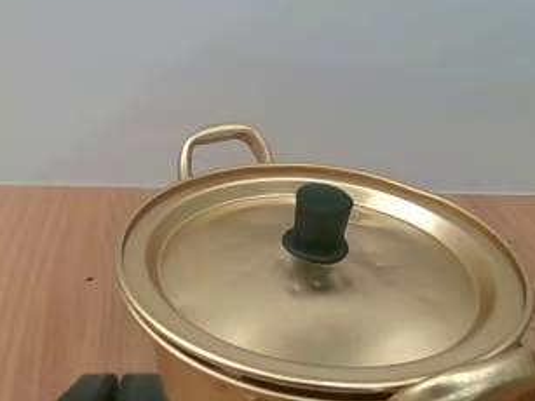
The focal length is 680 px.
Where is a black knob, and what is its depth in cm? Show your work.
Pixel: (319, 224)
Edge pixels: (310, 260), (331, 186)
Size in pixels = √((331 - 310)² + (260 - 186)²) = 77 px
True size ≈ 3.1 cm
Distance = focal length · true size / size in pixels = 680 · 3.1 / 77 = 27.4 cm
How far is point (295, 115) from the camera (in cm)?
46.6
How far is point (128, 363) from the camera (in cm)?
33.0
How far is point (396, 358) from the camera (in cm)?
23.3
